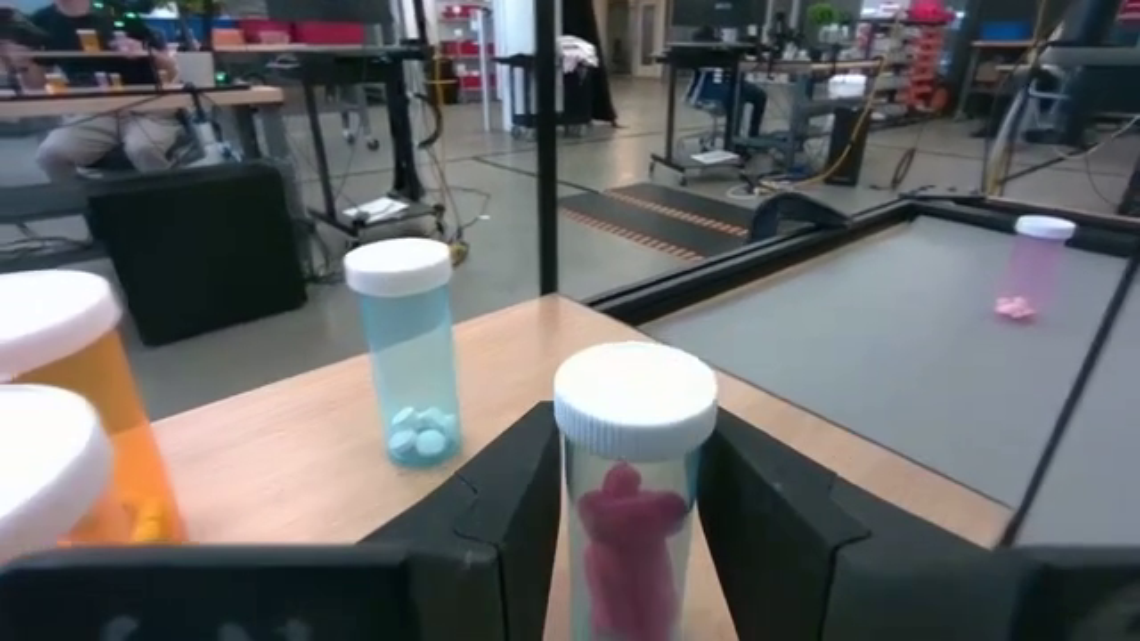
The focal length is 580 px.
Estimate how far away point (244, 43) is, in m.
2.534
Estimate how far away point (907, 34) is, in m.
4.683
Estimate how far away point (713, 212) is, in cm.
328.8
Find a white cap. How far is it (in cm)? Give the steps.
Position in the image: (635, 389)
Endpoints: (554, 402), (715, 402)
Span in pixels = 715 - 554 = 161 px
Real span ≈ 2.6 cm
Depth = focal length · real span / span in pixels = 580 · 2.6 / 161 = 9.4 cm
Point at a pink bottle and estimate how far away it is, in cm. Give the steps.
Position in the image: (1042, 230)
Endpoints: (1014, 321), (1048, 218)
Span in pixels = √((1048 - 1014)² + (321 - 218)²) = 108 px
Real span ≈ 6.4 cm
Depth = focal length · real span / span in pixels = 580 · 6.4 / 108 = 34.4 cm
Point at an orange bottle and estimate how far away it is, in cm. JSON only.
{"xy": [61, 346], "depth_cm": 10.4}
